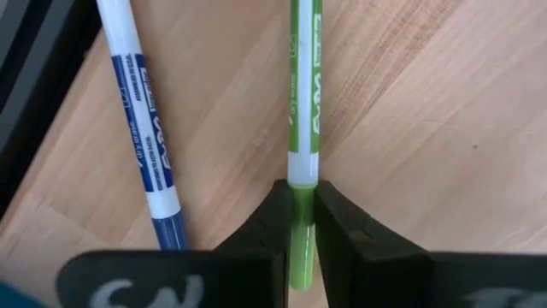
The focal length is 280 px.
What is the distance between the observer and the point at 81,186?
0.375 feet

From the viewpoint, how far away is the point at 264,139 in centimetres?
10.4

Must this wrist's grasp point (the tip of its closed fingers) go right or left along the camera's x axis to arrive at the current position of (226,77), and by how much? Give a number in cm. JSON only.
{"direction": "left", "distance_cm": 2.8}

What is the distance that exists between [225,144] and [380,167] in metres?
0.06

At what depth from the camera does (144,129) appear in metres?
0.10

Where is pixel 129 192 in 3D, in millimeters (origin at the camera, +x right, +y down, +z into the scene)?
(-59, 15, 113)

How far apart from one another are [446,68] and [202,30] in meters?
0.08

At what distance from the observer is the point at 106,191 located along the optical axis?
11.4 centimetres

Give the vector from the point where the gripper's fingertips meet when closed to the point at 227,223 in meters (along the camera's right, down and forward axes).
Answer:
(-0.030, 0.009, 0.005)

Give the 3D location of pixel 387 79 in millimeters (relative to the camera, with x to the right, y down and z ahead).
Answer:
(39, -26, 95)

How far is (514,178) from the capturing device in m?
0.10

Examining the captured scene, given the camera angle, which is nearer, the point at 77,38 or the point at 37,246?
the point at 77,38

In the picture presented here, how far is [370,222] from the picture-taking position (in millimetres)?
73

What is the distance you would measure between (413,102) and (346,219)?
0.05m

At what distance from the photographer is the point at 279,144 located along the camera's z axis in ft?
0.34

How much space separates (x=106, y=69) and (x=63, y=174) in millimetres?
48

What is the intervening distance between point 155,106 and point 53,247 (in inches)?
3.29

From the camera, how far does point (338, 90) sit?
97 mm

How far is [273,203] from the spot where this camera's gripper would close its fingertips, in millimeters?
27

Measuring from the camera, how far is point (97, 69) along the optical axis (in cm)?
10.1

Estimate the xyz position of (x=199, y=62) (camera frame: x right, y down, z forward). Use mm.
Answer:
(-26, -33, 98)

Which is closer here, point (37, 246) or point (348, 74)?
point (348, 74)

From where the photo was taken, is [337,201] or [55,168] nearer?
[337,201]

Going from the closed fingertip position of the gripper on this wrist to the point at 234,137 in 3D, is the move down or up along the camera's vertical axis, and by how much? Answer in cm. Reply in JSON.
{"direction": "up", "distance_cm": 2.5}
